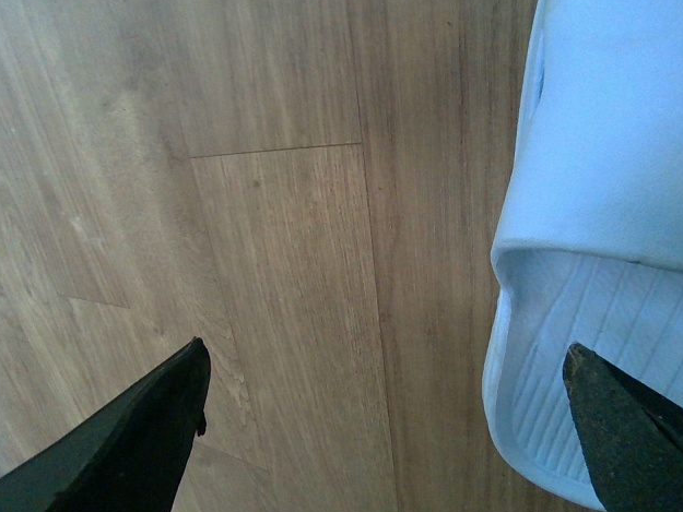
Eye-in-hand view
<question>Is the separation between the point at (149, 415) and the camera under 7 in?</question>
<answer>yes</answer>
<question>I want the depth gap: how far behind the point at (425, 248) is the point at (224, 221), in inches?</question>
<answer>2.3 in</answer>
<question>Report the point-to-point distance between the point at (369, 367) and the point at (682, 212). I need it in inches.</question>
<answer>6.9 in</answer>
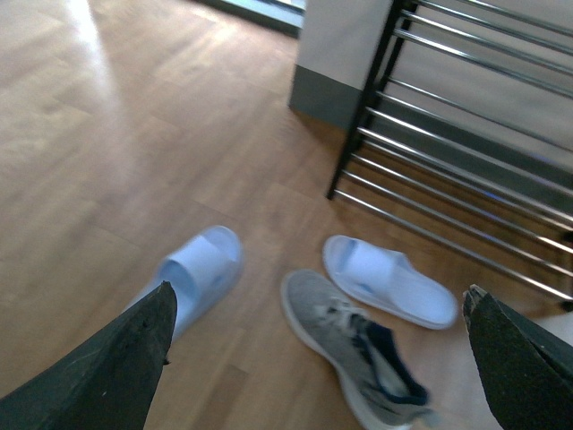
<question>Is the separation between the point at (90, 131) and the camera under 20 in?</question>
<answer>no</answer>
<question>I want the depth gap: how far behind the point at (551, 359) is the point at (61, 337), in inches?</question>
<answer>18.0 in</answer>
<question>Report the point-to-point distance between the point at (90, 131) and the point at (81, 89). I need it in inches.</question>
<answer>6.6 in</answer>
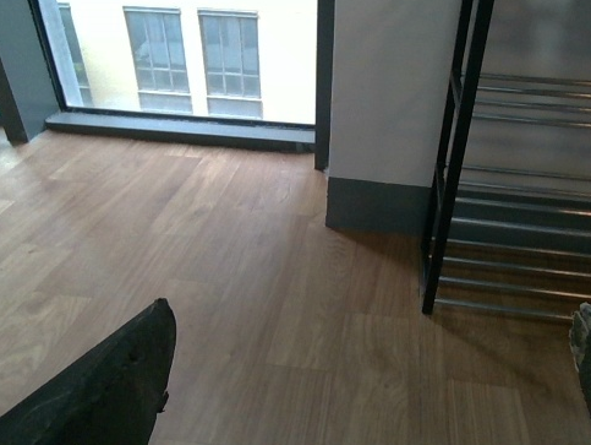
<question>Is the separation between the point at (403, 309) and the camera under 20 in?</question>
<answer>no</answer>
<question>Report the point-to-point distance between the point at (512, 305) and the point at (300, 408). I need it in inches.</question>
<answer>15.3 in</answer>
